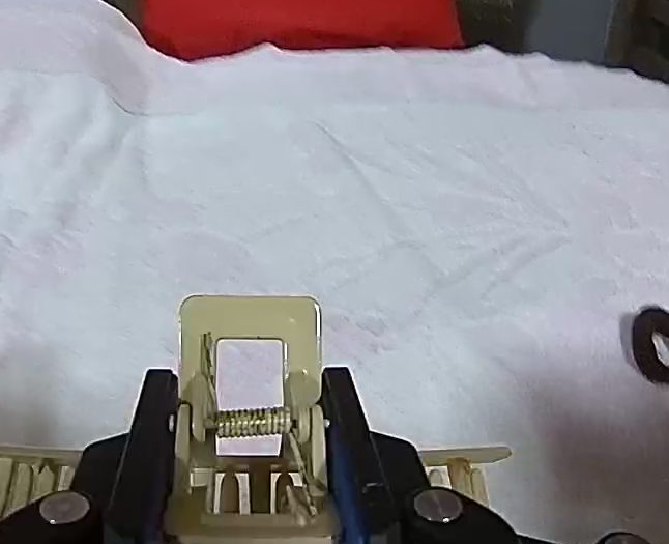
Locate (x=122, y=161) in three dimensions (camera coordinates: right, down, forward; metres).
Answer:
(-0.148, -0.078, 0.424)

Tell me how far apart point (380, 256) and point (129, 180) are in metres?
0.176

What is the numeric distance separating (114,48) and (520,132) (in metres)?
0.358

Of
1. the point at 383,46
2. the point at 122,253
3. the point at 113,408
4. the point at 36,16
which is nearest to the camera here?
the point at 113,408

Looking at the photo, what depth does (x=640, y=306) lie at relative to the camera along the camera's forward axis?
0.336 metres

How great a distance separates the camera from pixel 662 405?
0.281 meters

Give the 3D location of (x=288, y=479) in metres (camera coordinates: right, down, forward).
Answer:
(-0.007, 0.034, 0.101)

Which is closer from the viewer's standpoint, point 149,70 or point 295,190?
point 295,190

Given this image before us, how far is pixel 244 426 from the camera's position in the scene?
10.7 cm

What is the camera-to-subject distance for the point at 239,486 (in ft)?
0.331

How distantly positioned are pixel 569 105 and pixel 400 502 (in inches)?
21.83

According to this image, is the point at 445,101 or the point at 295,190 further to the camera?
the point at 445,101

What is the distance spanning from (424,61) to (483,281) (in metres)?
0.343

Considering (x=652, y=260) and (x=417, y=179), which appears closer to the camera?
(x=652, y=260)

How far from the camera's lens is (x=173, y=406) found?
0.104m

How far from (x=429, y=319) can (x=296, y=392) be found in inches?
8.08

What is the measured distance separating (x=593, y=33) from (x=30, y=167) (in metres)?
1.033

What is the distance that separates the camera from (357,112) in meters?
0.502

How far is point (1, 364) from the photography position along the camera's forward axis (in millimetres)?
266

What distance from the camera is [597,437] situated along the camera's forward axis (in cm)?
26.5

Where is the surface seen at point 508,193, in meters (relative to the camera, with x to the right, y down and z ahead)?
(0.119, -0.051, 0.416)

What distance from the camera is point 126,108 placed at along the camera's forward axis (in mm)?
476

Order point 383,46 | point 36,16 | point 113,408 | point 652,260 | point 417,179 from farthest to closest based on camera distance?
point 383,46, point 36,16, point 417,179, point 652,260, point 113,408
